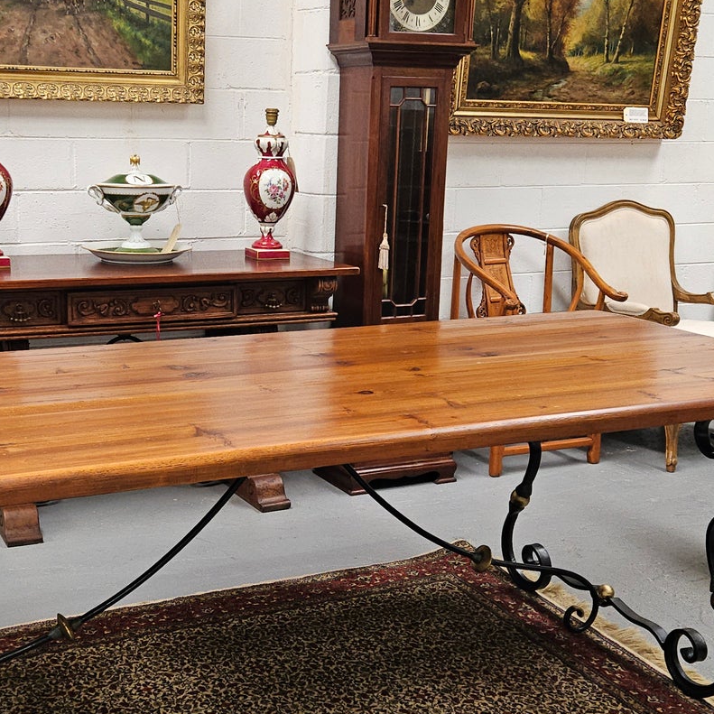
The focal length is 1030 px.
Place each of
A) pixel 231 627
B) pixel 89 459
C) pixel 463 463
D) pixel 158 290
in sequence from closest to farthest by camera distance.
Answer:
pixel 89 459, pixel 231 627, pixel 158 290, pixel 463 463

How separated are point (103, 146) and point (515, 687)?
2535 mm

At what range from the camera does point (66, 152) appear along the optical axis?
3886mm

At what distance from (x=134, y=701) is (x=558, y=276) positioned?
10.3 ft

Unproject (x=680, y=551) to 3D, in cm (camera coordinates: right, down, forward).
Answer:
(108, 65, 354)

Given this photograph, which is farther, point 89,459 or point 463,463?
point 463,463

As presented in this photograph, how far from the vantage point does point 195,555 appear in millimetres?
3338

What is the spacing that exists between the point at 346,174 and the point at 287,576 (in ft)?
5.30

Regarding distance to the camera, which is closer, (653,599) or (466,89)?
(653,599)

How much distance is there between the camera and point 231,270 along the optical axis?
3646 millimetres

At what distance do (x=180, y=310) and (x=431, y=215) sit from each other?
1067 millimetres

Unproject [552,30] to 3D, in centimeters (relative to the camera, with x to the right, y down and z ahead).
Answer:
(85, -142, 468)

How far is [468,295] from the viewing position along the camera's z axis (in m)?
4.46

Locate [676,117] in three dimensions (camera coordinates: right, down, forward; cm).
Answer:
(148, -111, 503)

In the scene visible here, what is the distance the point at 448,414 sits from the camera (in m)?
2.06

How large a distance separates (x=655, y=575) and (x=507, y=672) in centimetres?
85

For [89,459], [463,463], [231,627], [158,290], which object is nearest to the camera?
[89,459]

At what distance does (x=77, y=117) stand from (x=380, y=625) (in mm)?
2242

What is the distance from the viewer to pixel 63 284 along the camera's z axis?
3329 millimetres

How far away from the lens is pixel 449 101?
158 inches

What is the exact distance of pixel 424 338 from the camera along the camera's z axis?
280 centimetres

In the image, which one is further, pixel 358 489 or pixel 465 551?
pixel 358 489

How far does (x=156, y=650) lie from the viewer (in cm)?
268
